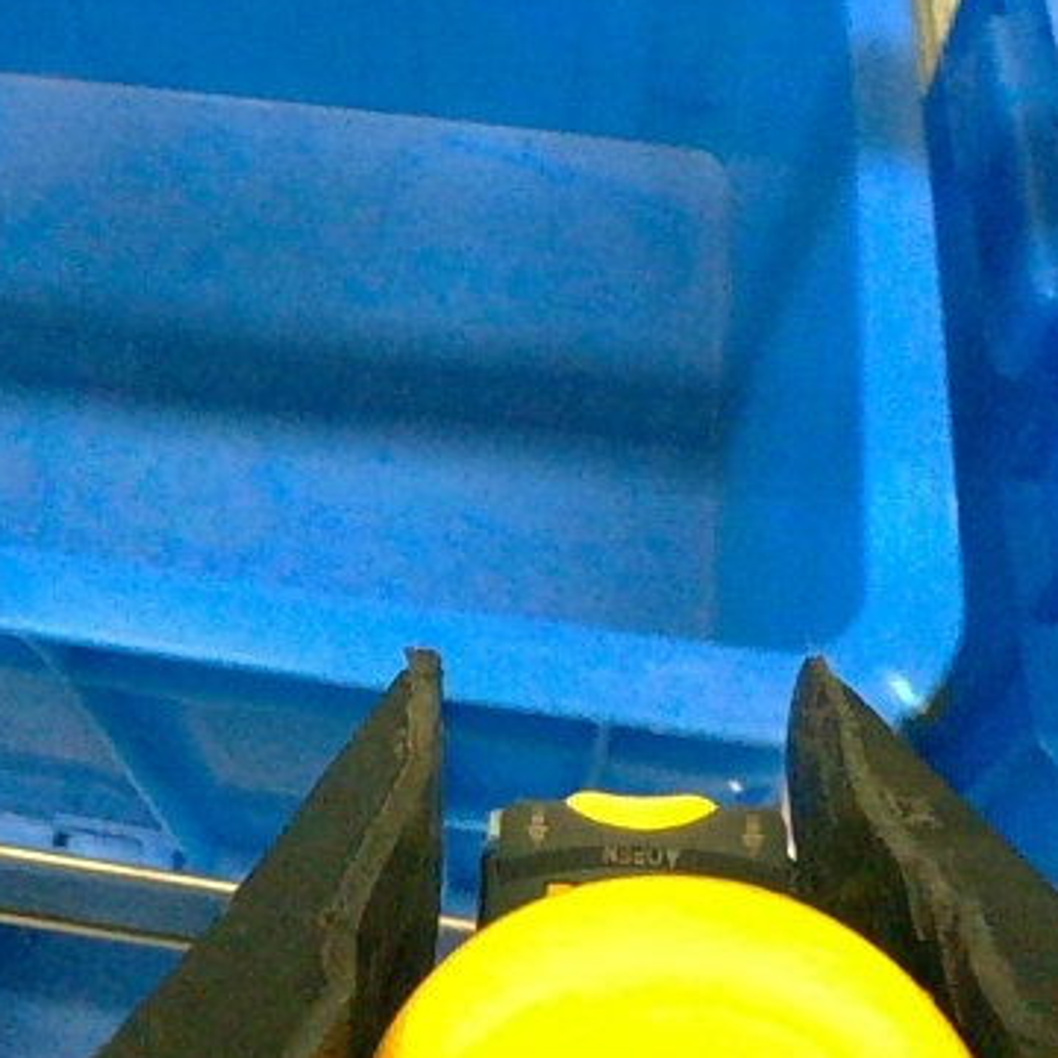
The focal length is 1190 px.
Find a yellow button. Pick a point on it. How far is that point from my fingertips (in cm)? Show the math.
Where the fingertips would meet: at (618, 699), depth ≈ 10.1 cm
Yellow button: at (650, 1024), depth ≈ 6.4 cm
Ahead = object depth - fingertip depth = 6.4 - 10.1 = -3.7 cm
Right of the fingertips ≈ -0.1 cm
Down from the fingertips ≈ 1.0 cm
Straight-line distance = sqrt(ahead^2 + right^2 + down^2) = sqrt((-3.7)^2 + (-0.1)^2 + 1.0^2) = 3.8 cm
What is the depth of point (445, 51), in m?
0.47
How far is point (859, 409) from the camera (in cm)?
21.7
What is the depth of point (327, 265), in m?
0.45
